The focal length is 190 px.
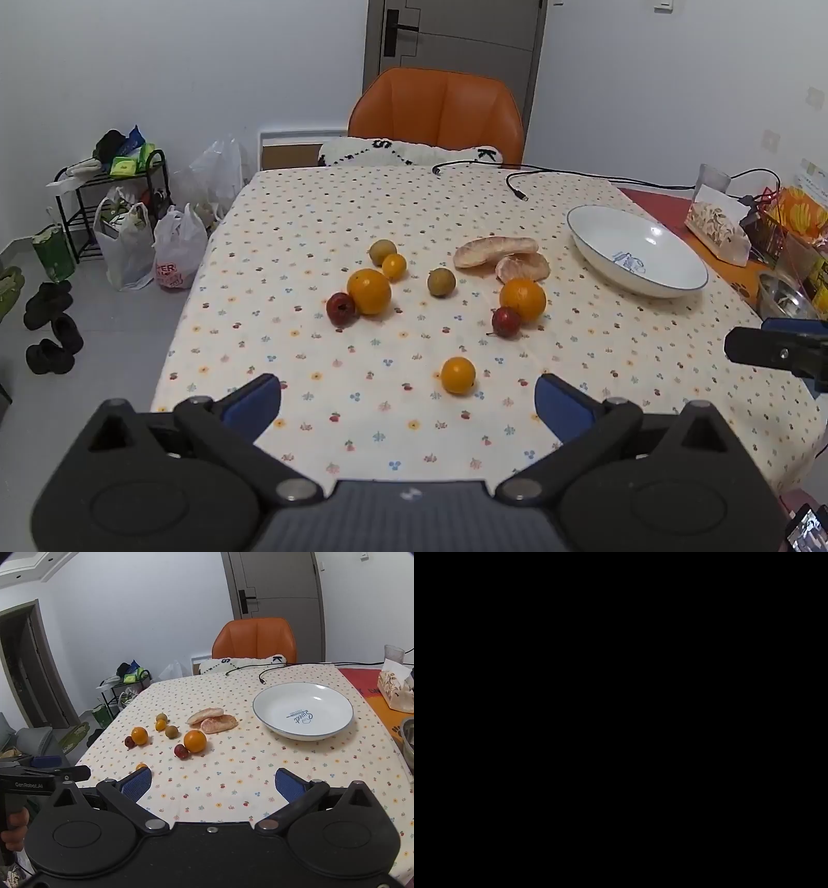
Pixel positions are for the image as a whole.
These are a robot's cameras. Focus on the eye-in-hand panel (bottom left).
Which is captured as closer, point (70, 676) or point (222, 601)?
point (222, 601)

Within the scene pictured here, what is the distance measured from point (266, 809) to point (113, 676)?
7.972 feet

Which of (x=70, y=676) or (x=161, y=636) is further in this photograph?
(x=70, y=676)

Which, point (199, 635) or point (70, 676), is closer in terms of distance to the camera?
point (199, 635)

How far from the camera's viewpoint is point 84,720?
97.28 inches

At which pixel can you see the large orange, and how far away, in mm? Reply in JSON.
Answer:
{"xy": [196, 741], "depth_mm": 337}

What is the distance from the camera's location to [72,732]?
2250mm

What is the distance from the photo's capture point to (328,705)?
368 mm

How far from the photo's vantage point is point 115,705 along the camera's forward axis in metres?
2.203

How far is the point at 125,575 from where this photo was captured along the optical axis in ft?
4.733

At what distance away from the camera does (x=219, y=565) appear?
134.2 cm

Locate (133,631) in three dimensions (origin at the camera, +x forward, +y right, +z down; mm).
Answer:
(1818, -866, -1001)

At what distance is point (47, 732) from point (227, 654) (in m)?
1.518

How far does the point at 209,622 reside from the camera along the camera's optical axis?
5.552ft

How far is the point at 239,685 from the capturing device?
0.574 m

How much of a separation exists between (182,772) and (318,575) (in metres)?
1.995

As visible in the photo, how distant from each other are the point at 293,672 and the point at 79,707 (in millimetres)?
2968

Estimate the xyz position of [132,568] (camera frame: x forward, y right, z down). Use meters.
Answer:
(1.394, -0.837, -1.618)

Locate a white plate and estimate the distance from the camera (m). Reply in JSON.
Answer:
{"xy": [303, 710], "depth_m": 0.392}

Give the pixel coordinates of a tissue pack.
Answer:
[394,689]
